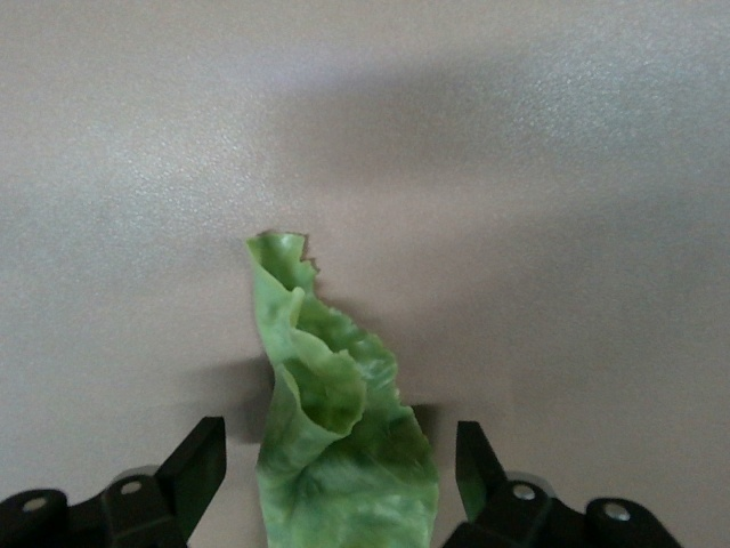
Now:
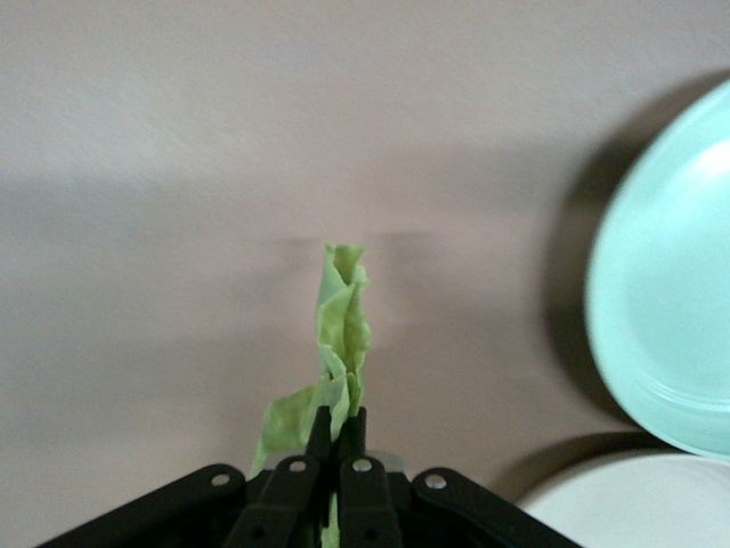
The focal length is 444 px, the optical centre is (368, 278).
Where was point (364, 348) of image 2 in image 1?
moved
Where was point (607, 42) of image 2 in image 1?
out of view
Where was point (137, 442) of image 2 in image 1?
out of view
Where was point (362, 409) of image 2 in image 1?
on the gripper
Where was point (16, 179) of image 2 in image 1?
[454, 333]
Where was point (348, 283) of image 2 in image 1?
moved
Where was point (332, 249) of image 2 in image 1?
moved
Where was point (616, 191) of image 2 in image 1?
out of view
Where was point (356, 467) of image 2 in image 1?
on the gripper
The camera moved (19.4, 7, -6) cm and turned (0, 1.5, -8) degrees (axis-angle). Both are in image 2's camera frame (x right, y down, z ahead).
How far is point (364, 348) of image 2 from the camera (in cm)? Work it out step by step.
In image 1: it moved, so can't triangulate
Estimated depth ≈ 15.0 cm
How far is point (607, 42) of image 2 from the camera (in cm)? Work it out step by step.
In image 1: out of view, so can't triangulate
Estimated depth ≈ 19.7 cm
